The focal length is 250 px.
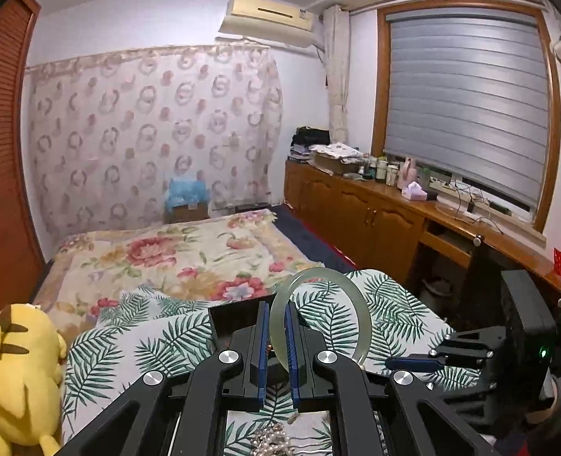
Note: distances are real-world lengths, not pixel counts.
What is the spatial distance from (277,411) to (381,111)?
84.99 inches

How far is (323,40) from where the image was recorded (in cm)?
193.8

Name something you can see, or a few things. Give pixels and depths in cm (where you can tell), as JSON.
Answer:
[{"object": "pale green jade bangle", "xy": [362, 320]}, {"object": "yellow plush toy", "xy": [19, 376]}, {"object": "wooden counter", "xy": [397, 216], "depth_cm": 138.1}, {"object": "floral quilt", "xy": [182, 256], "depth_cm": 108.5}]

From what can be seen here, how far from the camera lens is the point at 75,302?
2.124ft

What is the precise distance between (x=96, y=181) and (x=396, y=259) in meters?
2.31

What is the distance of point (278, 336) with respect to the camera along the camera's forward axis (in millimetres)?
121

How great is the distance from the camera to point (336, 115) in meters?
2.07

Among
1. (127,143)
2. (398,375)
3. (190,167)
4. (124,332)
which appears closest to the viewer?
(398,375)

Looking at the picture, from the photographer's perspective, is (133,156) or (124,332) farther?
(133,156)

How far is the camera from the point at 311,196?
2120 millimetres

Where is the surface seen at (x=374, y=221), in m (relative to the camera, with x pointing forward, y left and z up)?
(1.548, -0.627, 0.052)

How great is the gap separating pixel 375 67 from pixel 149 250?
2.21m

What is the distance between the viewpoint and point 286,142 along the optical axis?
2.33 meters

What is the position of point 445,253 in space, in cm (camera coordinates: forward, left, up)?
(111.1, -90.1, -11.7)

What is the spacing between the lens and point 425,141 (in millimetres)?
1543

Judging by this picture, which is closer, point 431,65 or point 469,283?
point 469,283

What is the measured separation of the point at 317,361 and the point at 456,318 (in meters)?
1.10

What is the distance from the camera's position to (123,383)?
0.24 m
